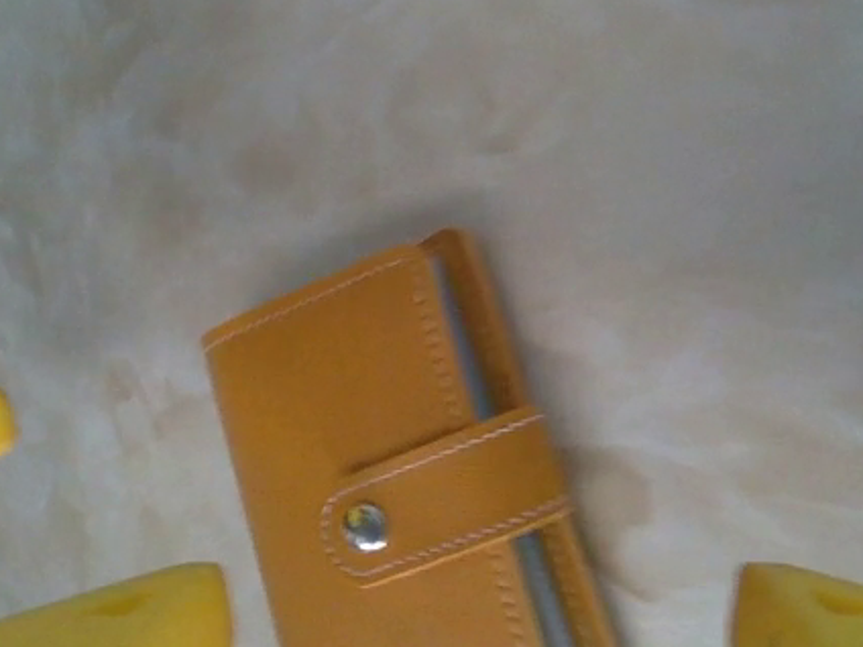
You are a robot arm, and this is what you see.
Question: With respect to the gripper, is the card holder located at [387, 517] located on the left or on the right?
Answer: left

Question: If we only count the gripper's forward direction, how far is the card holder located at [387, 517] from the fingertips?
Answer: 0.05 metres

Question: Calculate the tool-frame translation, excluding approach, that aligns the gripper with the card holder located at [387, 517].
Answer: left: 0.02 metres, down: 0.03 metres

